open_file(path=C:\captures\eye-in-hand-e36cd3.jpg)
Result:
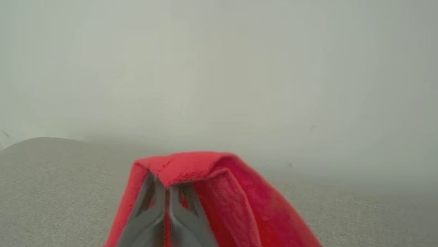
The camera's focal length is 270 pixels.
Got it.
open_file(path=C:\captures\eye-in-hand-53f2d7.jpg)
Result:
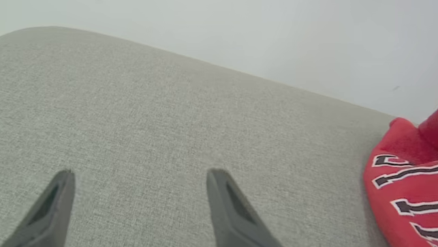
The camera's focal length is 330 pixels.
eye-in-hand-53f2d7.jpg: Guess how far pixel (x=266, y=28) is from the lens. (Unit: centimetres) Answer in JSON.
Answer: {"result_cm": 62}
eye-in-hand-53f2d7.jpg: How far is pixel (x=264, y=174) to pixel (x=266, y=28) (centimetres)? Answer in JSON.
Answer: {"result_cm": 42}
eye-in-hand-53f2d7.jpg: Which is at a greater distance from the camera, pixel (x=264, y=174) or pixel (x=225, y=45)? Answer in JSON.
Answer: {"result": "pixel (x=225, y=45)"}
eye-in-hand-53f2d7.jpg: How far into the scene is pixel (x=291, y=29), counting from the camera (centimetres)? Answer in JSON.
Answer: {"result_cm": 62}
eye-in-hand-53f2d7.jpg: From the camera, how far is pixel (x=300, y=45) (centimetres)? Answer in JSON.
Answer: {"result_cm": 63}
